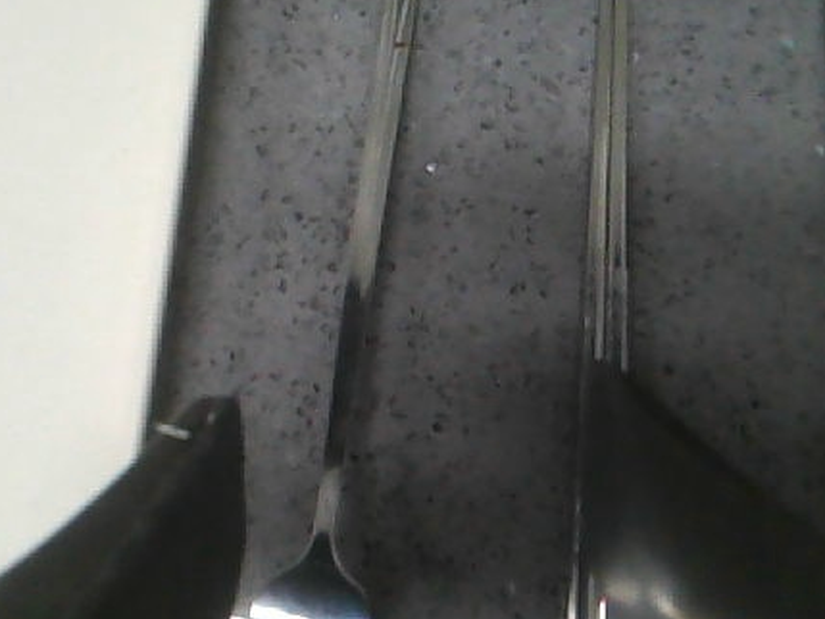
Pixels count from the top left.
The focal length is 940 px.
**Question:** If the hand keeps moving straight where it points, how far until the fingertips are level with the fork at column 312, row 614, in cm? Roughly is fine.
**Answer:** ~6 centimeters.

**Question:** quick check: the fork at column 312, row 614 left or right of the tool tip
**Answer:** Left.

